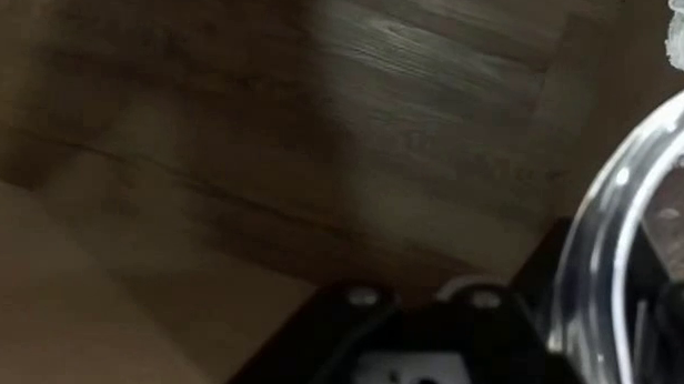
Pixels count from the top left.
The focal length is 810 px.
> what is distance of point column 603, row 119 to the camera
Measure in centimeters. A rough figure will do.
93
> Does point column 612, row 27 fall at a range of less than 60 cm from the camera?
nope
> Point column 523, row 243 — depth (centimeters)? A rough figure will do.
105
